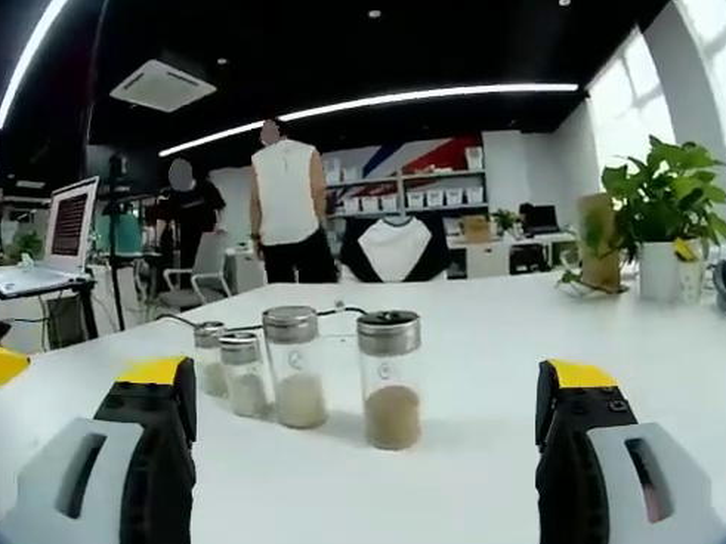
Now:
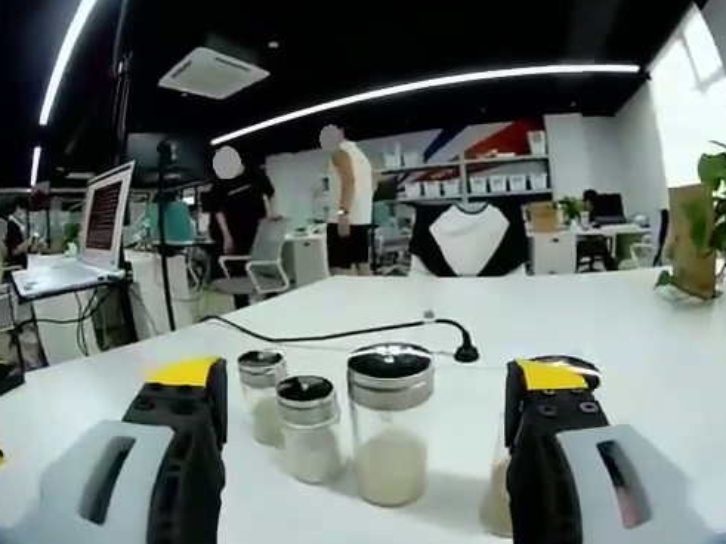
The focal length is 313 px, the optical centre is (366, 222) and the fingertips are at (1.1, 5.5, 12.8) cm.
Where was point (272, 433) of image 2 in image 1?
[221, 388]
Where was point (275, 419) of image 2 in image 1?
[224, 374]
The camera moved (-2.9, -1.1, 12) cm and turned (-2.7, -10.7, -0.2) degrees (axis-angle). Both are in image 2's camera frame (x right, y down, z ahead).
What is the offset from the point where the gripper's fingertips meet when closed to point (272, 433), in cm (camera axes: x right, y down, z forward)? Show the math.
In image 1: (221, 388)
Lens distortion: too large to triangulate
Estimated depth ≈ 23.2 cm
Right of the camera ≈ -8.7 cm
Down from the camera ≈ 19.6 cm
From the fingertips = (right, down, depth) - fingertips = (-8.7, 19.6, 23.2) - (1.1, 5.5, 12.8) = (-9.8, 14.1, 10.4) cm
Between the fingers? no
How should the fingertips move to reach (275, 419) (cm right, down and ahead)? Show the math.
In image 1: (224, 374)
Lens distortion: too large to triangulate
Estimated depth ≈ 23.2 cm
Right of the camera ≈ -8.1 cm
Down from the camera ≈ 17.7 cm
From the fingertips = (right, down, depth) - fingertips = (-8.1, 17.7, 23.2) - (1.1, 5.5, 12.8) = (-9.2, 12.2, 10.4) cm
Between the fingers? no
